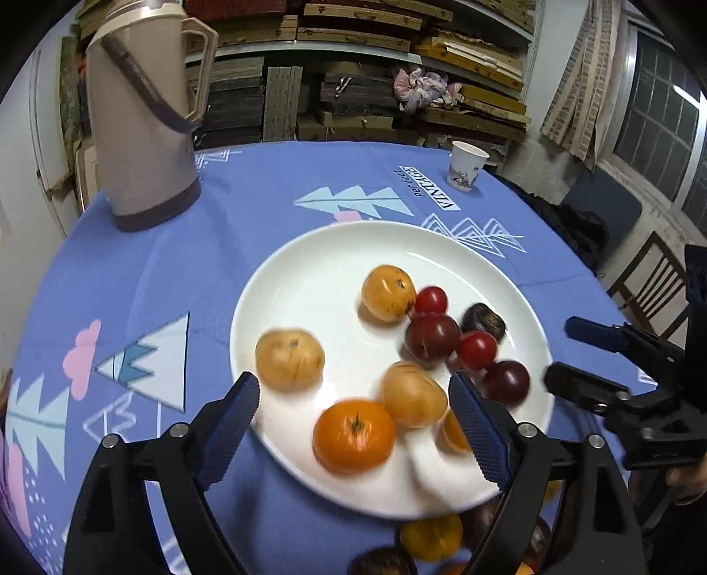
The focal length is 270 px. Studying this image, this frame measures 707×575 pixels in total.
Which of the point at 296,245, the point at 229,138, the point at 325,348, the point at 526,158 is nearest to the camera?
the point at 325,348

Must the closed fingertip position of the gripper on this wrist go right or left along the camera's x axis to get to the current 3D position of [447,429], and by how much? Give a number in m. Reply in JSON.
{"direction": "right", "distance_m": 0.058}

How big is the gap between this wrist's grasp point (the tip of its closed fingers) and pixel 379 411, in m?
0.03

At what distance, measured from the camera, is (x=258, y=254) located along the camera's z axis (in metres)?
0.27

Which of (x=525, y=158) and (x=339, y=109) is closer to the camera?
(x=339, y=109)

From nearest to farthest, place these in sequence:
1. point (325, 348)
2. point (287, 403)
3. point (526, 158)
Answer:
1. point (287, 403)
2. point (325, 348)
3. point (526, 158)

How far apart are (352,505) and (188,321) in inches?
7.69

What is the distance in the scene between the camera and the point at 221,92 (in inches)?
32.89

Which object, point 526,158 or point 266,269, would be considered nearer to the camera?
point 266,269

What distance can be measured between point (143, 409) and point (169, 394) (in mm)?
27

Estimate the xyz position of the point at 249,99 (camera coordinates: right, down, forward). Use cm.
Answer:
(-47.5, -91.5, 91.3)

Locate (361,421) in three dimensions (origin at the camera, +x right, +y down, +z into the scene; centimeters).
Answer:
(0.3, 6.1, 13.0)

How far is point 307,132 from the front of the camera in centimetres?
112.4

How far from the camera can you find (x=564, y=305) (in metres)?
0.28

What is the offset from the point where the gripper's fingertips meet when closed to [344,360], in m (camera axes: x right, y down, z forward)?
(-0.007, 0.009, 0.068)

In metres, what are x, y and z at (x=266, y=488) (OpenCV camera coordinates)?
(-0.056, 0.118, 0.135)

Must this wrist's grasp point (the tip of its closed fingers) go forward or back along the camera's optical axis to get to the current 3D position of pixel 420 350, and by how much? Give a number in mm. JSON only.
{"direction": "forward", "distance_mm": 52}

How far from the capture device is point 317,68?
91.7 centimetres

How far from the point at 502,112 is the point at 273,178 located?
4.711 ft

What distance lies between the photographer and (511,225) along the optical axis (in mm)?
396

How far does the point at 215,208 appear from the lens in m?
0.33

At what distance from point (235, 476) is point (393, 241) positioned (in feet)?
0.82

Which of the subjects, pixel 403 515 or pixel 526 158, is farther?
pixel 526 158

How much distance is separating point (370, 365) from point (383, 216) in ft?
0.73

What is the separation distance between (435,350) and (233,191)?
0.36 metres

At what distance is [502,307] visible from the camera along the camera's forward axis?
240 mm

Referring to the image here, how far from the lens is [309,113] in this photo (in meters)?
1.32
